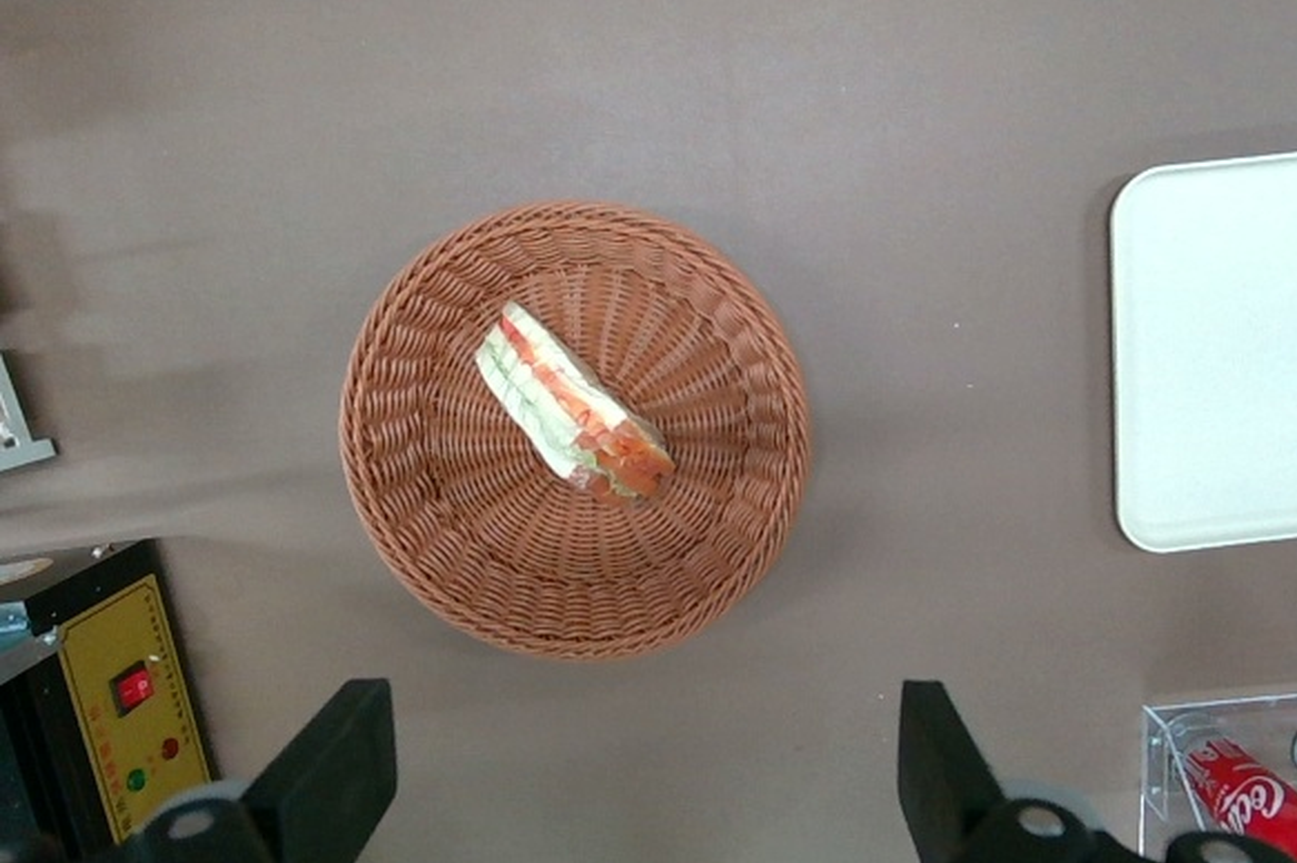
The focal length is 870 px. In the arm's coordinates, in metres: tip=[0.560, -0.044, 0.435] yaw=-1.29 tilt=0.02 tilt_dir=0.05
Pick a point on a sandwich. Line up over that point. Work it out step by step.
Sandwich: at (572, 403)
Where the gripper would land: (694, 403)
Offset right in the picture ~ -0.066 m
Offset up in the picture ~ 0.013 m
Picture right, in the arm's axes = (cos(yaw), sin(yaw)) = (cos(-1.29), sin(-1.29)) = (0.277, -0.961)
Picture up, in the arm's axes = (-sin(yaw), cos(yaw)) = (0.961, 0.277)
Move = offset right * picture right + offset up * picture up = -0.066 * (0.277, -0.961) + 0.013 * (0.961, 0.277) = (-0.006, 0.067) m
Goal = tip + move = (0.560, -0.044) + (-0.006, 0.067) = (0.554, 0.023) m
Distance to move = sqrt((-0.006)**2 + 0.067**2) = 0.067 m
Lined up before moving (within 0.02 m)? 0.067 >= 0.02, so no
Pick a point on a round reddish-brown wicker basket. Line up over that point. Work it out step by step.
Round reddish-brown wicker basket: at (412, 519)
Where the gripper would land: (694, 403)
Offset right in the picture ~ -0.186 m
Offset up in the picture ~ -0.072 m
Picture right, in the arm's axes = (cos(yaw), sin(yaw)) = (cos(-1.29), sin(-1.29)) = (0.277, -0.961)
Picture up, in the arm's axes = (-sin(yaw), cos(yaw)) = (0.961, 0.277)
Move = offset right * picture right + offset up * picture up = -0.186 * (0.277, -0.961) + (-0.072) * (0.961, 0.277) = (-0.121, 0.159) m
Goal = tip + move = (0.560, -0.044) + (-0.121, 0.159) = (0.439, 0.115) m
Distance to move = sqrt((-0.121)**2 + 0.159**2) = 0.200 m
Lined up before moving (within 0.02 m)? 0.200 >= 0.02, so no
